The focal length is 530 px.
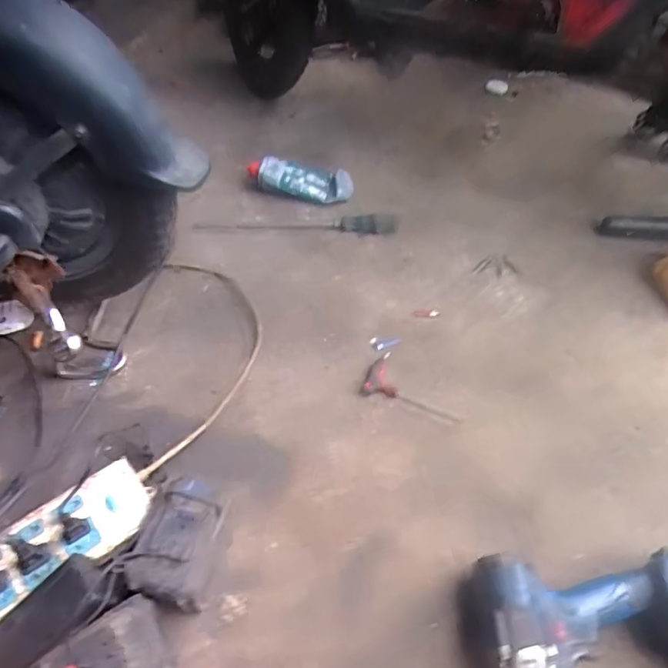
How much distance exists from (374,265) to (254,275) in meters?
0.195

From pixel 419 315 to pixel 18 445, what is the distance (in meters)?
0.556

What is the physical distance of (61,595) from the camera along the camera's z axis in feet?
1.559

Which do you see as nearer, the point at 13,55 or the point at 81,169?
the point at 13,55

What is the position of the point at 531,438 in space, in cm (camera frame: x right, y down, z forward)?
(24.4, 12.9, 64.9)

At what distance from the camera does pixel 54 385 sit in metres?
0.695

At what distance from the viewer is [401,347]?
2.409 ft

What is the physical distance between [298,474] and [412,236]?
0.486m

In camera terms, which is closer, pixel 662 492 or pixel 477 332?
pixel 662 492

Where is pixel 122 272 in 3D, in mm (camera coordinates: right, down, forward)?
(-283, -83, 705)

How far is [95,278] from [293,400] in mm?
320

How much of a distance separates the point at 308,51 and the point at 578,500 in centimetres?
116.5

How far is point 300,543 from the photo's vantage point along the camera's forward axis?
0.563 metres

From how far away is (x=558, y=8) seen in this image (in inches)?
27.99

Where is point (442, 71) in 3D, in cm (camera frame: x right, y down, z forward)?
(22.5, -54.5, 109.5)

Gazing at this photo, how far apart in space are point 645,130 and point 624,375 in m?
0.678

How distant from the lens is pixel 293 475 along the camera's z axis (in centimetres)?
61.4

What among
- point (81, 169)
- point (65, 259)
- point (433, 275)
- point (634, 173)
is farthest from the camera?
point (634, 173)

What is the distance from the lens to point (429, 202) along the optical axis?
99.0cm

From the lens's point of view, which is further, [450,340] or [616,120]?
[616,120]

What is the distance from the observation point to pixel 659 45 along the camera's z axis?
0.754 m

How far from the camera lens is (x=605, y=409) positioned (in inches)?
26.73

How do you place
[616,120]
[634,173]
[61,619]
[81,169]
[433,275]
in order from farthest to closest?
[616,120], [634,173], [433,275], [81,169], [61,619]
